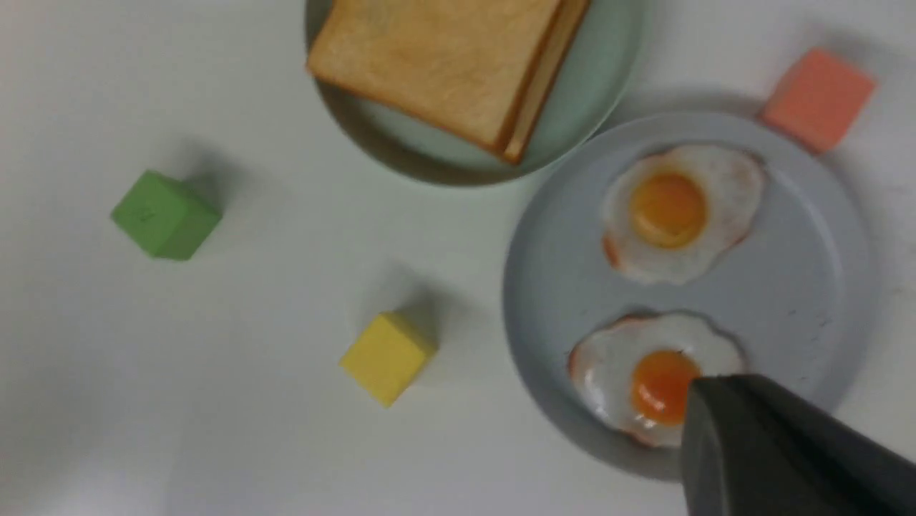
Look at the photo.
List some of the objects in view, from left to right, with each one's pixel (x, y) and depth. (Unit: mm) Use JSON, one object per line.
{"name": "green cube", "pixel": [160, 214], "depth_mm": 354}
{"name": "yellow cube", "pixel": [389, 354], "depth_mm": 335}
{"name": "toast bread slice", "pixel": [466, 69], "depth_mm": 325}
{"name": "toast bread slice", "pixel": [563, 32], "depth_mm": 347}
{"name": "green plate", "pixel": [595, 74], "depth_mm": 362}
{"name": "fried egg", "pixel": [635, 375], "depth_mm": 349}
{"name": "fried egg", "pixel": [669, 216], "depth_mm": 346}
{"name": "gray plate", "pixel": [798, 296], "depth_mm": 346}
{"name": "red cube", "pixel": [816, 102], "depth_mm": 318}

